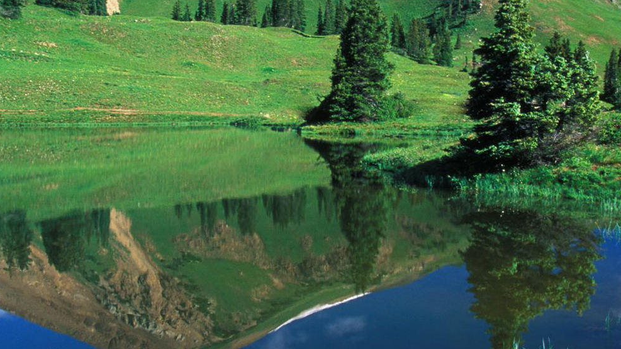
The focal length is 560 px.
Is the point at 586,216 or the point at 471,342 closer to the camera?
the point at 471,342

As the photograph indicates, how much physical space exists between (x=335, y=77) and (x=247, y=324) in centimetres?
5158

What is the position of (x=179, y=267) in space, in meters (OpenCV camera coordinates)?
(-3.30, 2.32, 14.15)

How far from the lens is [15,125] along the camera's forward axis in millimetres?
57513

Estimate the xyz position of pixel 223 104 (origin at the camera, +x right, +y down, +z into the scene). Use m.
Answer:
(-12.23, -9.89, 78.10)

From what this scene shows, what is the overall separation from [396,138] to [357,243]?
34.7m

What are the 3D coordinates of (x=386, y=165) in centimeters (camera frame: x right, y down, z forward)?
(425, -56, 3191)

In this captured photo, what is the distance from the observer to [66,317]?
1096 centimetres

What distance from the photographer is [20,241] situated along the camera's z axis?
1584 cm

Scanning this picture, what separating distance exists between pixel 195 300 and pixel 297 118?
64.4m

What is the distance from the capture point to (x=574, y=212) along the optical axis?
1966 centimetres

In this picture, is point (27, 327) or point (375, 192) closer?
point (27, 327)

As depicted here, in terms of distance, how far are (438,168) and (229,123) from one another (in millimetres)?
43866

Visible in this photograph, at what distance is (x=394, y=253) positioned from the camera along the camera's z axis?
15688 millimetres

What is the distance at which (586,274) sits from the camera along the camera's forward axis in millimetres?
13166

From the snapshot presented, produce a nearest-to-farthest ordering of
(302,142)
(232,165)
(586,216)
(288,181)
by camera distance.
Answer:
(586,216)
(288,181)
(232,165)
(302,142)

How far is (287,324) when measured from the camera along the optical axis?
10.8 meters

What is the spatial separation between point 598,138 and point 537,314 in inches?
834

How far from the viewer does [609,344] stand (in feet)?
30.9

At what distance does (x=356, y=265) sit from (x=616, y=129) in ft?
70.7

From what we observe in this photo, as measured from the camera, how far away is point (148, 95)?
243ft

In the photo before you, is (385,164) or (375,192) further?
(385,164)

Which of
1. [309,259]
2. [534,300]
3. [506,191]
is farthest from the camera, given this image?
[506,191]
